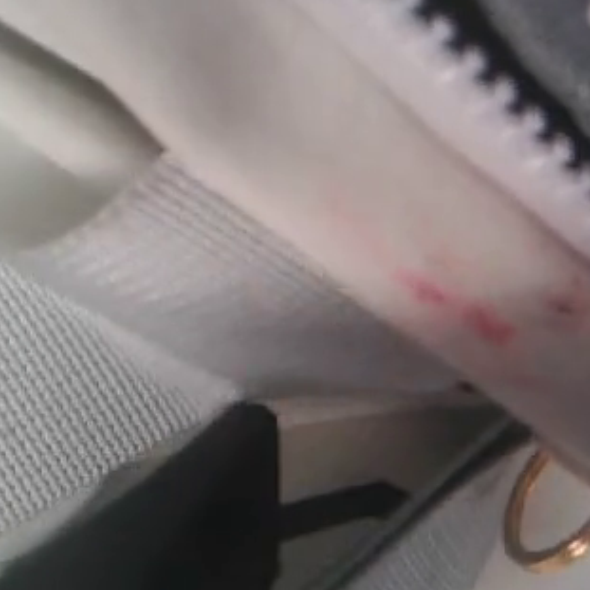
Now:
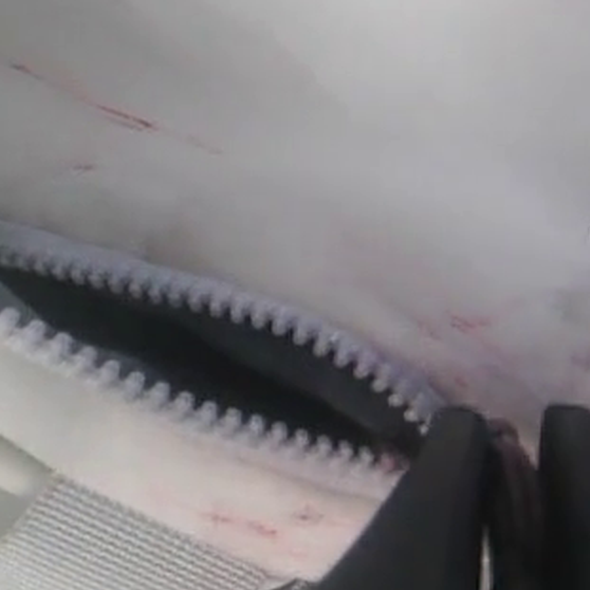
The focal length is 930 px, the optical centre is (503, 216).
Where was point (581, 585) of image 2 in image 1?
on the gripper
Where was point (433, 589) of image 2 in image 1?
on the gripper
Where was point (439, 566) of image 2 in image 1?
on the gripper
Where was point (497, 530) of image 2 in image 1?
on the gripper
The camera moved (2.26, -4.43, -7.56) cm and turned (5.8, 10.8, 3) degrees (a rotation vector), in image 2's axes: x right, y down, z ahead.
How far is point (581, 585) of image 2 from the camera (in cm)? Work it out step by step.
Match in image 1: it moves with the camera, so can't triangulate
Estimated depth ≈ 7.8 cm
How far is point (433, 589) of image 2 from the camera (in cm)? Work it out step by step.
Match in image 1: it moves with the camera, so can't triangulate
Estimated depth ≈ 7.5 cm
